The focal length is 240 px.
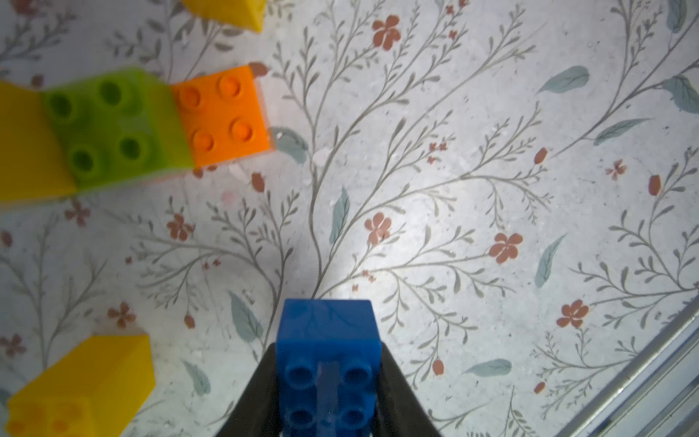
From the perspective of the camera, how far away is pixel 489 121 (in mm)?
120

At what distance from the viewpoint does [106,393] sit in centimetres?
10.8

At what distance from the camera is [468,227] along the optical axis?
13.0 centimetres

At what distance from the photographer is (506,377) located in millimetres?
149

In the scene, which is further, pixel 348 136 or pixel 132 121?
pixel 348 136

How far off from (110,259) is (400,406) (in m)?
0.141

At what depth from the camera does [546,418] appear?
15.7 centimetres

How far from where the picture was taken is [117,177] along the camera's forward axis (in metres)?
0.081

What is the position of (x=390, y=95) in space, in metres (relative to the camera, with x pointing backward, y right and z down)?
(-0.115, 0.027, -0.053)

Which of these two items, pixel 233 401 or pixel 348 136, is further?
pixel 233 401

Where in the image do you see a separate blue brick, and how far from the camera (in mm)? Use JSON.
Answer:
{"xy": [327, 340], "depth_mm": 72}

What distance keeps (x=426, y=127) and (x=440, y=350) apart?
0.387ft

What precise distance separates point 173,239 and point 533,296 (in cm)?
19.8

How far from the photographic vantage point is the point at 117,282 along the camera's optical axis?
12.3 centimetres

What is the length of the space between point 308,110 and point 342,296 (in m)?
0.090

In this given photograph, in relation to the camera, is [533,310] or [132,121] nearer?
[132,121]

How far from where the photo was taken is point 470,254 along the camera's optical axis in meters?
0.133

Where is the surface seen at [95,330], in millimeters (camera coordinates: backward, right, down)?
(-128, -124, 56)
